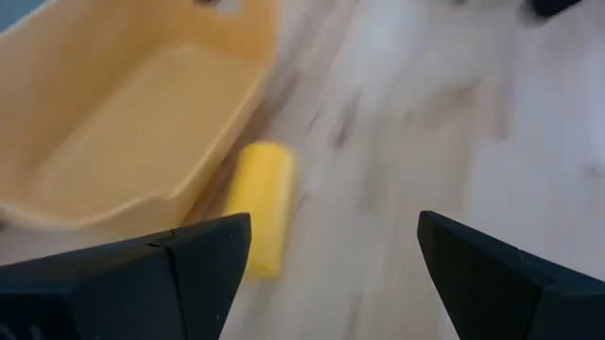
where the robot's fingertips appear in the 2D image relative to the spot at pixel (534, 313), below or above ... above
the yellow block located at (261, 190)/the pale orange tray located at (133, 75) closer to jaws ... the yellow block
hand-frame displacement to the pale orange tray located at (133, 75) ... left: 0.122 m, up: 0.048 m, forward: 0.109 m
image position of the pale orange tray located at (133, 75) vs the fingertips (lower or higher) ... higher
